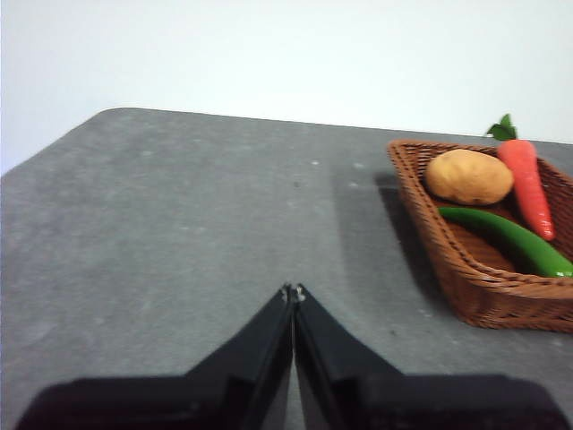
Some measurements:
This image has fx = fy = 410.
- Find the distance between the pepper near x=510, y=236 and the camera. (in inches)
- 14.8 in
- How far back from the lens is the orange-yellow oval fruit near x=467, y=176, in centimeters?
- 45.3 cm
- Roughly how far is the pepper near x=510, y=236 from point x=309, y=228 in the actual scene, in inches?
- 7.5 in
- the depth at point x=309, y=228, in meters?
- 0.427 m
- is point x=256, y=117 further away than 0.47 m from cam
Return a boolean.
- true
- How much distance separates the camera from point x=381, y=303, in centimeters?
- 33.4 cm
